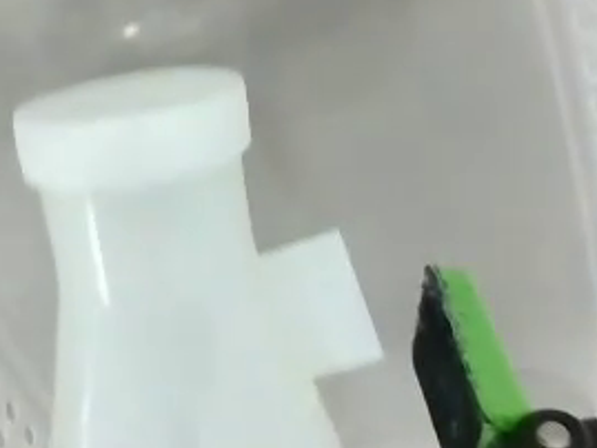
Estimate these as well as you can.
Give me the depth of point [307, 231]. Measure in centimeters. Approximately 23 cm
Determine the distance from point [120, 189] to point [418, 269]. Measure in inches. Approximately 4 in
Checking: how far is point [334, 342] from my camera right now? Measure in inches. Approximately 10 in
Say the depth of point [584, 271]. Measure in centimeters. Approximately 25 cm
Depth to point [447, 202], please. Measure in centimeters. Approximately 23 cm
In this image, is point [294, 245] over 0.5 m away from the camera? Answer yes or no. No
